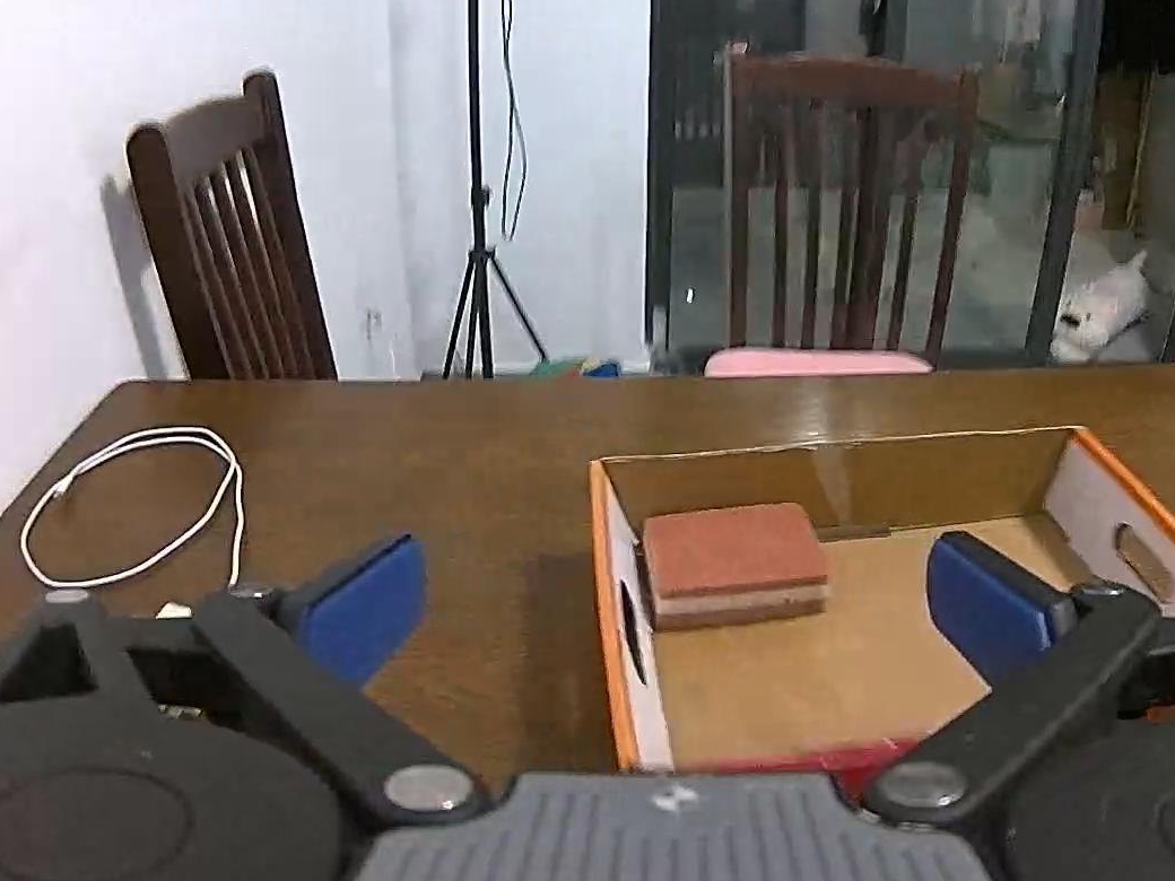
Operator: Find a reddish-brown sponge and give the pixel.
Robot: 732,565
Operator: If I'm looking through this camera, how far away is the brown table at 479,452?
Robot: 60.7cm.
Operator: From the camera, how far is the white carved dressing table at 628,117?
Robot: White carved dressing table not visible.
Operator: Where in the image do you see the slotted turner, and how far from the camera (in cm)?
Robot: Not found.
